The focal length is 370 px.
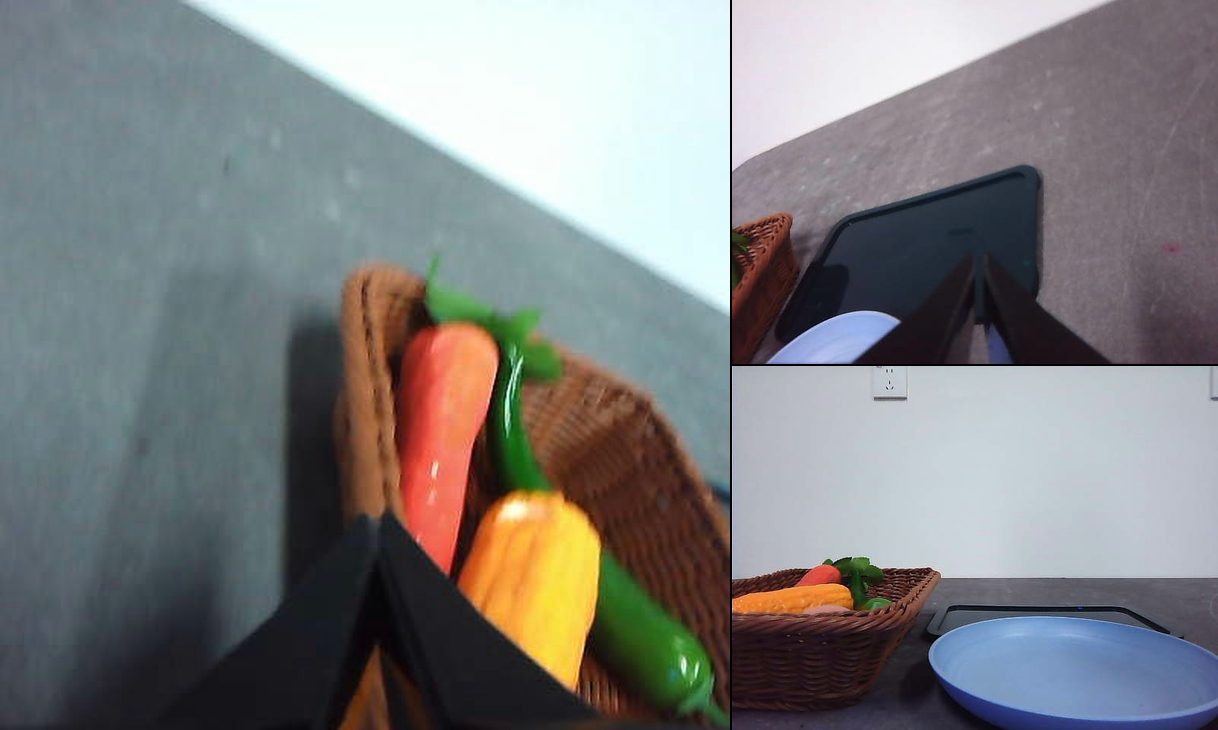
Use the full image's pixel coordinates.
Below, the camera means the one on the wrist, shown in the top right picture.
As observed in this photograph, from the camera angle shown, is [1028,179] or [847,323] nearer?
[847,323]

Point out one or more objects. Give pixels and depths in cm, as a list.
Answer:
- tray [931, 243]: 34.5 cm

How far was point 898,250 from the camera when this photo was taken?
1.181 feet

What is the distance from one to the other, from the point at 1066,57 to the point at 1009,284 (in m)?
0.49

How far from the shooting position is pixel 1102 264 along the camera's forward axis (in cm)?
25.4

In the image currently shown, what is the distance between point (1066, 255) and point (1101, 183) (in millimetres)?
75

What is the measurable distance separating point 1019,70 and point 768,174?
1.882ft

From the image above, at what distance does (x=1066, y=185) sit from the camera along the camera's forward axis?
328mm

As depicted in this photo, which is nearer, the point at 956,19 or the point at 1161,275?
the point at 1161,275

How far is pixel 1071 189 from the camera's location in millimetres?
321

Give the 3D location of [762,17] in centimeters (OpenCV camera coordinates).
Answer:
(-41.8, -32.6, 72.6)

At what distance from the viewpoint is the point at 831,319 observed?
0.965 ft

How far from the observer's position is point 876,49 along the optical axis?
28.99 inches

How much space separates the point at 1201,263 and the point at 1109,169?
0.376ft

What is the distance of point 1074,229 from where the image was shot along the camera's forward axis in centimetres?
28.7

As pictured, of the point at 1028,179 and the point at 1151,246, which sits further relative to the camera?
the point at 1028,179

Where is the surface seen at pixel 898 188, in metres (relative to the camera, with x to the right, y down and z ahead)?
(-0.097, 0.008, 0.466)

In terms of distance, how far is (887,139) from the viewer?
621 millimetres
